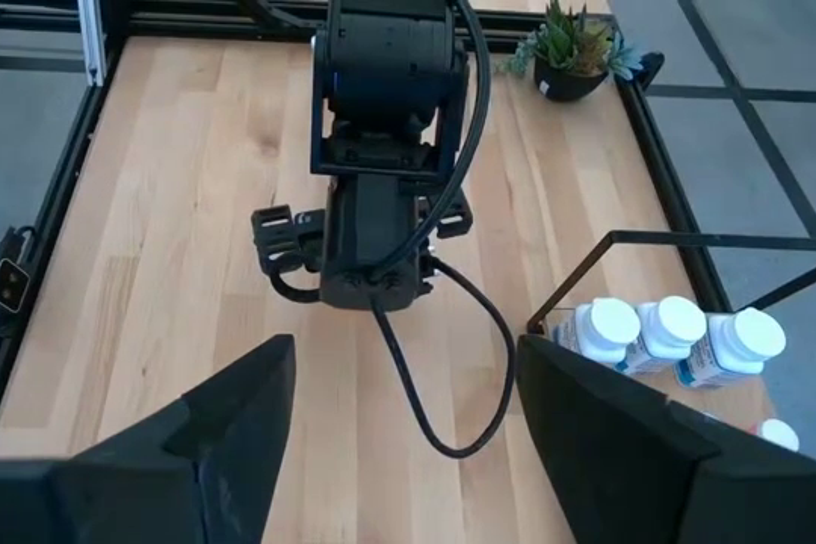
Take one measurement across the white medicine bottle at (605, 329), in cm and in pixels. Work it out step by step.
True size ≈ 4.8 cm
Endpoints: (574, 314), (631, 342)
Size in pixels = √((631 - 574)² + (342 - 314)²) = 64 px
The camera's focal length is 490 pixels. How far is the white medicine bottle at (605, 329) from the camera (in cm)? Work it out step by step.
Depth = focal length · true size / size in pixels = 490 · 4.8 / 64 = 36.8 cm
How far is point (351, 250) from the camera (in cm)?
26.9
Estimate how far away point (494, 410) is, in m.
0.474
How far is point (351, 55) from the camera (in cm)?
24.6
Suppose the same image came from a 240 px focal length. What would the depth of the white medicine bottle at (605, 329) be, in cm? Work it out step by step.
Depth = focal length · true size / size in pixels = 240 · 4.8 / 64 = 18.0 cm
